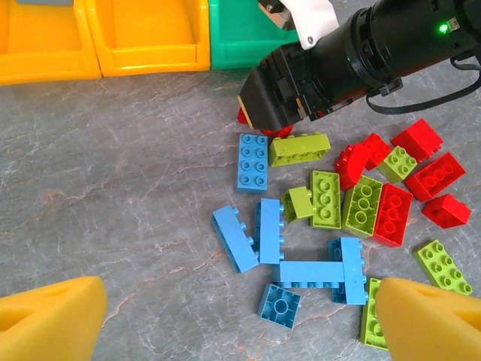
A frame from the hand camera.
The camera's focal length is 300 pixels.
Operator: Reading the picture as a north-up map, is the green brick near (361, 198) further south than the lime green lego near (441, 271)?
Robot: no
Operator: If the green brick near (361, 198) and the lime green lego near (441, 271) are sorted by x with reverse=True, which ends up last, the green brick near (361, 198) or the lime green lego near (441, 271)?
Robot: the green brick
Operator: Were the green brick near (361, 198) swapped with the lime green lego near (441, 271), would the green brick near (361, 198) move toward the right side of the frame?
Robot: yes
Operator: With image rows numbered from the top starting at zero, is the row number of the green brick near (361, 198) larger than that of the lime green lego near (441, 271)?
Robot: no
